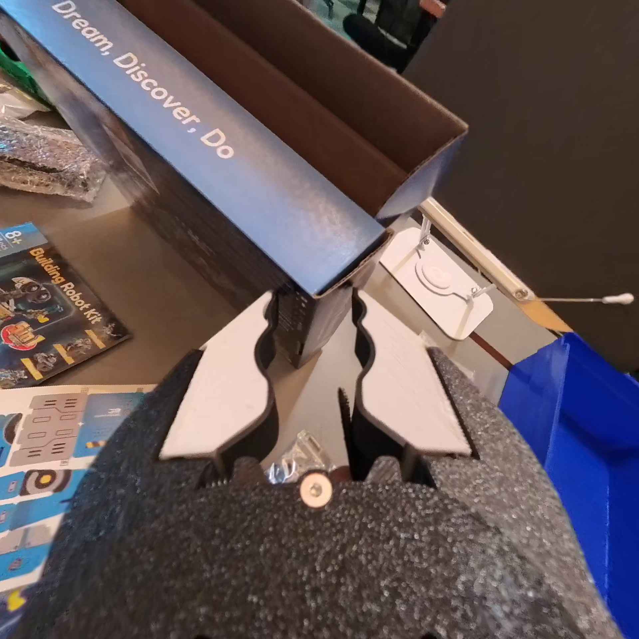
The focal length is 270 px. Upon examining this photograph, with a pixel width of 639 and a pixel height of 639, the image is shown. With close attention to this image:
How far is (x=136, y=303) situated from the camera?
0.999 feet

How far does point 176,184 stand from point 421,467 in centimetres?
17.0

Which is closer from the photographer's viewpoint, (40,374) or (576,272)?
(40,374)

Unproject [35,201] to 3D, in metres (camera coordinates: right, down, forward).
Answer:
(-0.347, -0.144, 0.327)

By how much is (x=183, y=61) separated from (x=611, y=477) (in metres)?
0.669

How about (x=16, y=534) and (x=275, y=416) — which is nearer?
(x=275, y=416)

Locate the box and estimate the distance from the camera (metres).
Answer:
(221, 173), 0.132 metres

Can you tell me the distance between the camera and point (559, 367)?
13.15 inches

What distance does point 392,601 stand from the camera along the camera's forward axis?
39mm

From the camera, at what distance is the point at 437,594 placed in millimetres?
40

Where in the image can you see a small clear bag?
(297, 456)

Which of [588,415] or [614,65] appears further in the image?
[588,415]

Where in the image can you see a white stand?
(435, 294)

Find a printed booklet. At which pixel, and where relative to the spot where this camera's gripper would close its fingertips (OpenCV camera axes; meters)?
(52, 311), offset (-0.268, 0.007, 0.118)

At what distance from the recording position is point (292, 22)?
6.11 inches

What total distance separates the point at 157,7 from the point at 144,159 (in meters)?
0.146

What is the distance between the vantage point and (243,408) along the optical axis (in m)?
0.072

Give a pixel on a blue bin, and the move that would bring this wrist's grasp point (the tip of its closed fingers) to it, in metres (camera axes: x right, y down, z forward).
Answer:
[570,432], offset (0.388, 0.189, 0.261)

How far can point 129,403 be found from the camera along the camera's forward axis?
0.245 m

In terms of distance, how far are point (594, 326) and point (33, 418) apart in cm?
54.2

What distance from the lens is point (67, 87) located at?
0.162m

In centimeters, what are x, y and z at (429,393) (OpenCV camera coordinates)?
(3.1, 2.1, 7.6)
